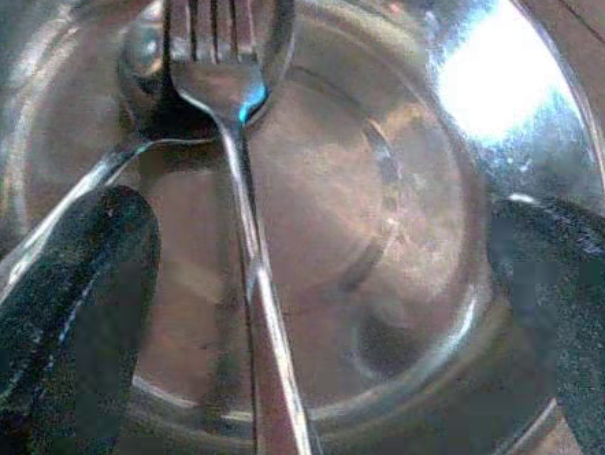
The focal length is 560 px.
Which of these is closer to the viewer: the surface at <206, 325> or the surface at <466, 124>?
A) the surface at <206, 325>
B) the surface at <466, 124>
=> A
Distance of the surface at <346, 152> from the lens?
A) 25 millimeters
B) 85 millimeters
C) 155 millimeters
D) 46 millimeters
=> C
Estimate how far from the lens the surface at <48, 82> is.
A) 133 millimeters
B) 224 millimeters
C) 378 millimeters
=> A
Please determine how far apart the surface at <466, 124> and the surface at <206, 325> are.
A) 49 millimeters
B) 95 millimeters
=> B
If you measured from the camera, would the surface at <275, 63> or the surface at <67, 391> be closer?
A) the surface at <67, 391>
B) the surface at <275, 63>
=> A
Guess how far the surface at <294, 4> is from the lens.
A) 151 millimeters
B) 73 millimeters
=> A
